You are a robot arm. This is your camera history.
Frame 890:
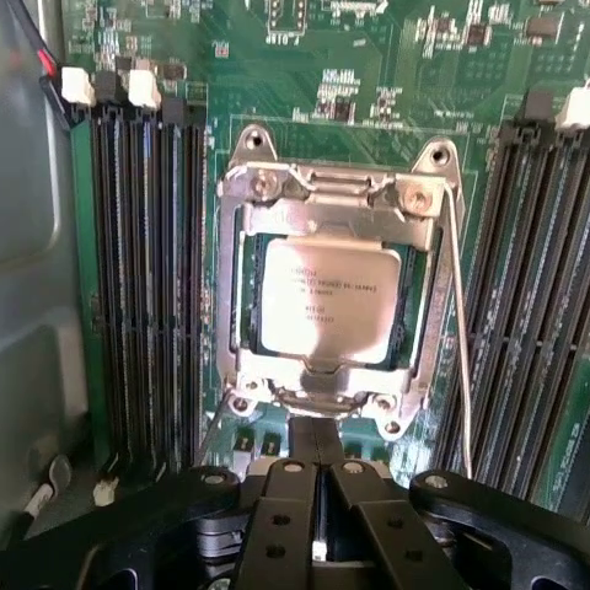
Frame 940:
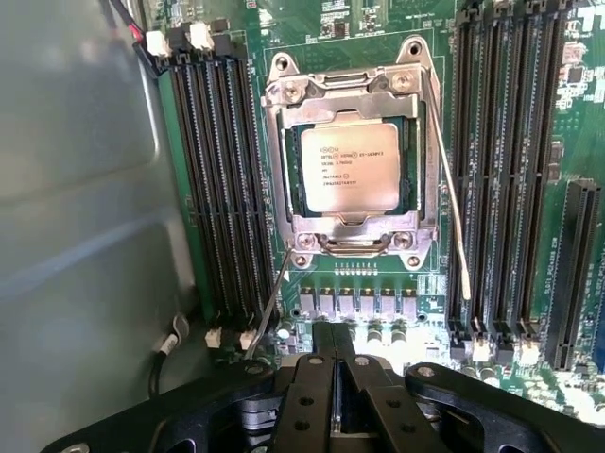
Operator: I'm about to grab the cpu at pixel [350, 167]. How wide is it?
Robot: 44 mm
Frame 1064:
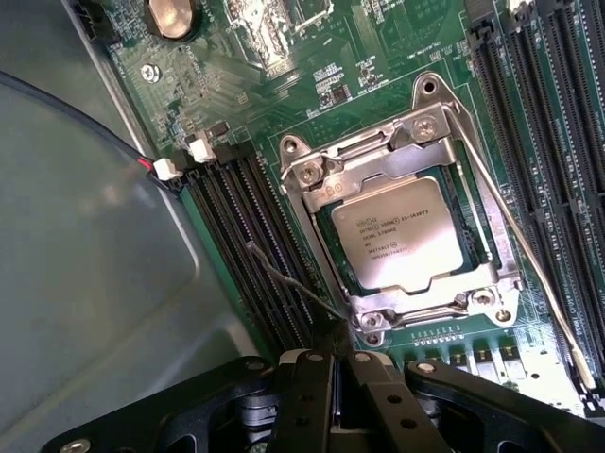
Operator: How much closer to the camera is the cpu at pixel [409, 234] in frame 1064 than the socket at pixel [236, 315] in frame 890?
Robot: 26 mm
